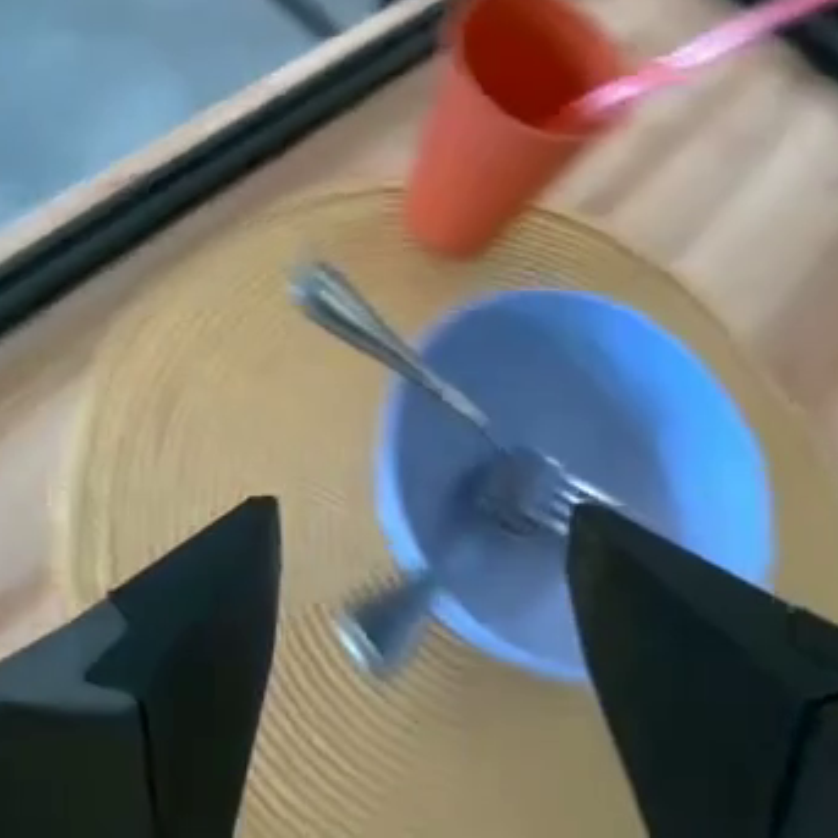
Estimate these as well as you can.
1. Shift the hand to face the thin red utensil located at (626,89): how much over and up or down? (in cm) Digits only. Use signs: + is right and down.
[9.3, -6.7]
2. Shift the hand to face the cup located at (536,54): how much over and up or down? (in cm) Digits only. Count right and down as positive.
[6.1, -8.2]
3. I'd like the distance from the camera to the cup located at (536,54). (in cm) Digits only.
34.4
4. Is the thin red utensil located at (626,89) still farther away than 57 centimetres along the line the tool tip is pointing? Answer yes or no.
no
